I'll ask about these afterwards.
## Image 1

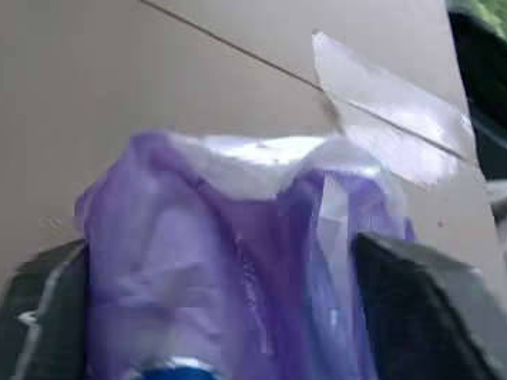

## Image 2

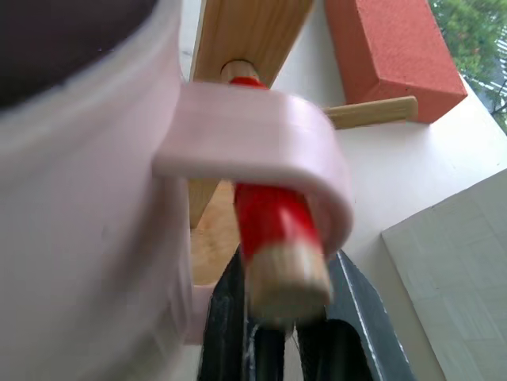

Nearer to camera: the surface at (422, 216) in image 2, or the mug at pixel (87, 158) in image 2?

mug at pixel (87, 158) in image 2

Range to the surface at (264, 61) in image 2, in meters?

0.09

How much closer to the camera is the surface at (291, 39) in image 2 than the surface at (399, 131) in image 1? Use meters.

0.21

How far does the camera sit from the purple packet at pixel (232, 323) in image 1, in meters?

0.10

